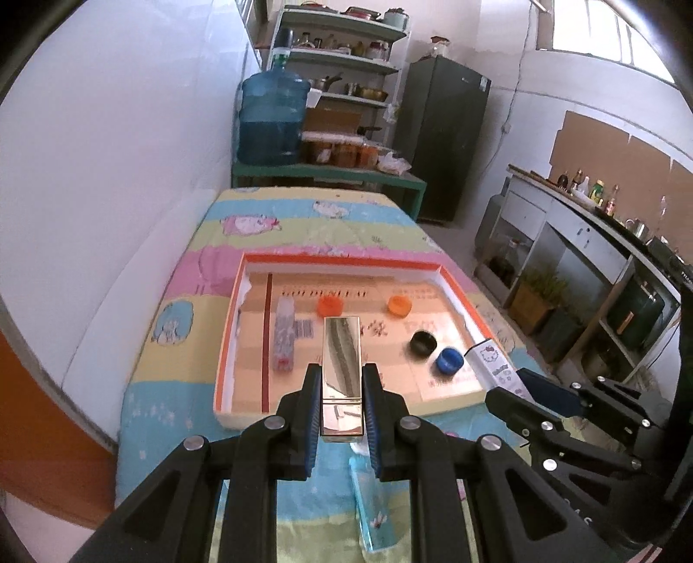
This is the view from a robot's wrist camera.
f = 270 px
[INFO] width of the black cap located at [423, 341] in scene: 1.2 in
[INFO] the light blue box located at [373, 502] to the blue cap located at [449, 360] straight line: 7.0 in
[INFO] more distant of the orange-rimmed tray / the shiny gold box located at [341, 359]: the orange-rimmed tray
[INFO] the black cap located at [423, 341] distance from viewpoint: 11.3 in
